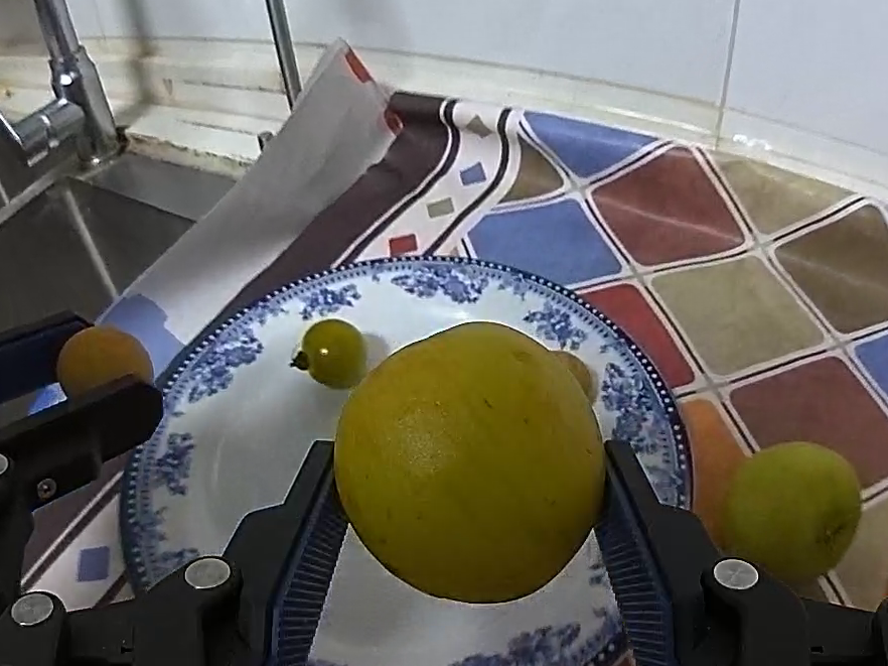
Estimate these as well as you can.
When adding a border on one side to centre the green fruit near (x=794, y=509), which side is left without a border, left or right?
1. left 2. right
1

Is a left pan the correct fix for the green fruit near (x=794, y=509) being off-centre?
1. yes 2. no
2

